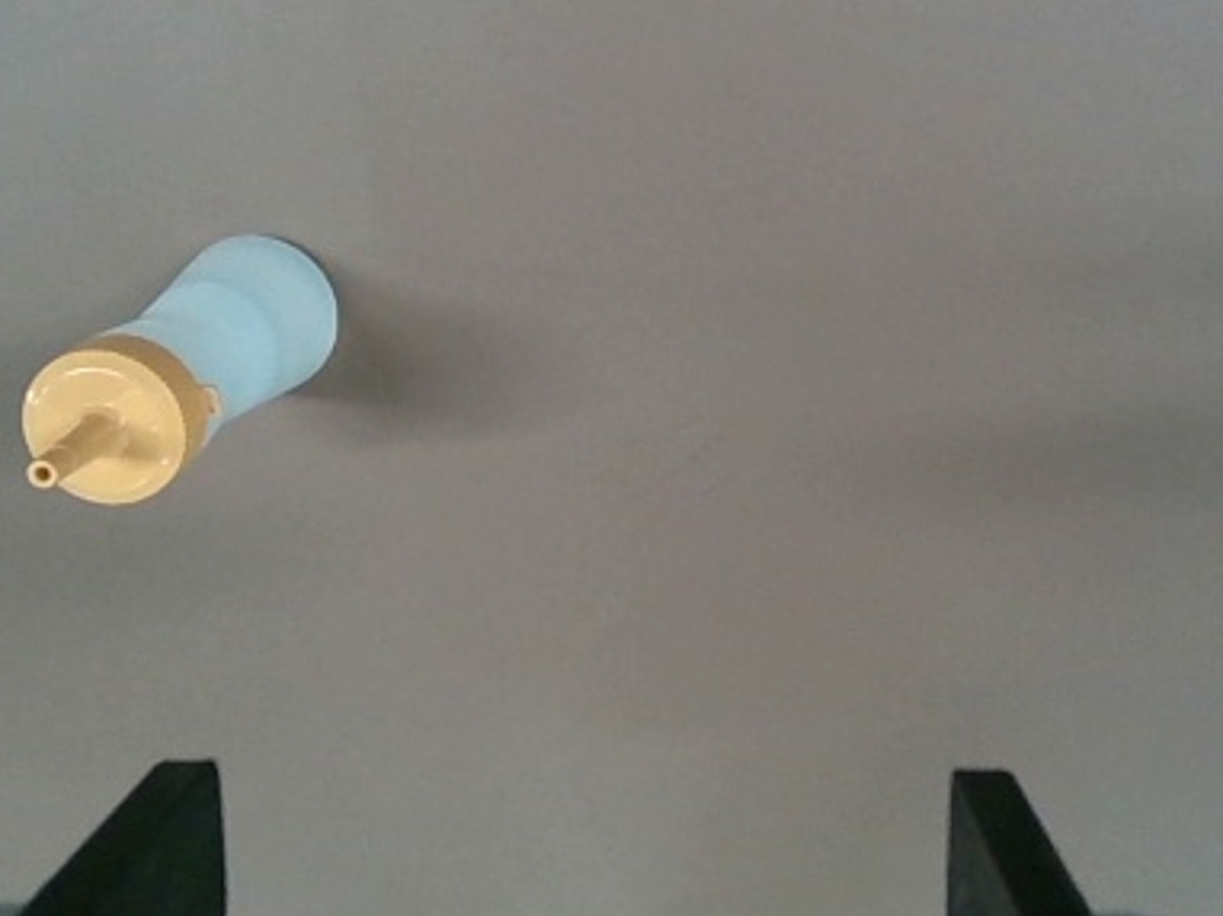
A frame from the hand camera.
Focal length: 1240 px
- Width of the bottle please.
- 46 millimetres
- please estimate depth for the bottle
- 450 millimetres
